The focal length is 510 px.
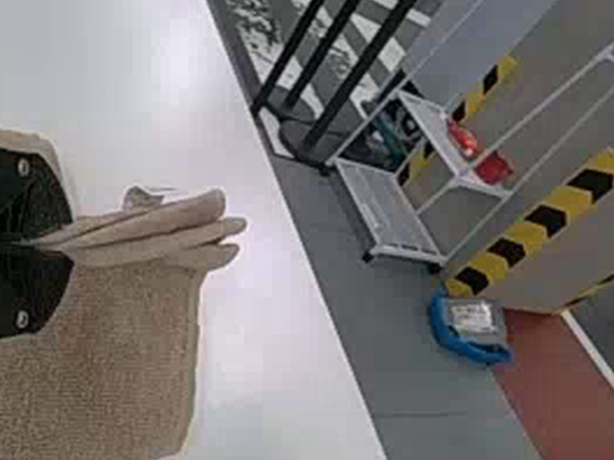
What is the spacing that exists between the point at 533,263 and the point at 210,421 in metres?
2.10

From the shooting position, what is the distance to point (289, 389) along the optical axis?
0.36m

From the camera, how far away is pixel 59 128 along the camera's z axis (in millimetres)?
410

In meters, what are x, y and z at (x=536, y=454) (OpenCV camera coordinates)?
(0.782, 0.778, 1.834)

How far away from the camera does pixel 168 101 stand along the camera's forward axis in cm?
53.3

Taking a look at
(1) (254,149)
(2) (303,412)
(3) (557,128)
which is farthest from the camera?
(3) (557,128)

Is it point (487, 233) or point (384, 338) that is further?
point (487, 233)

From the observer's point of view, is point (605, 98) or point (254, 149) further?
point (605, 98)

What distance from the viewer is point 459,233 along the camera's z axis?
226.3cm

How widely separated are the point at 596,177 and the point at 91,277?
196.3 cm

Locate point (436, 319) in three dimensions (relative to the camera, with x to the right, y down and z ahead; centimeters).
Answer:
(48.4, 34.4, 200.1)

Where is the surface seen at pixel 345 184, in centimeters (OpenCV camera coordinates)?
(17.1, -21.3, 243.3)

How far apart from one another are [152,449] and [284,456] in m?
0.09

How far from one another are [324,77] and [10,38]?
2898 millimetres

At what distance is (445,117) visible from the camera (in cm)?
224.5

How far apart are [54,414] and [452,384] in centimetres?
176.9

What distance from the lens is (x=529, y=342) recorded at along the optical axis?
2.35 m

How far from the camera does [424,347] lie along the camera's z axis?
189.4 cm

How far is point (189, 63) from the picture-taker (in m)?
0.62

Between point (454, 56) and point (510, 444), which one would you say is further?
point (454, 56)

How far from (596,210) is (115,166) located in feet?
6.54

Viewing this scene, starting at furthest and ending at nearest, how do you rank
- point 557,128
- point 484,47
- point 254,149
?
1. point 484,47
2. point 557,128
3. point 254,149

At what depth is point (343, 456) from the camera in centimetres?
34.6
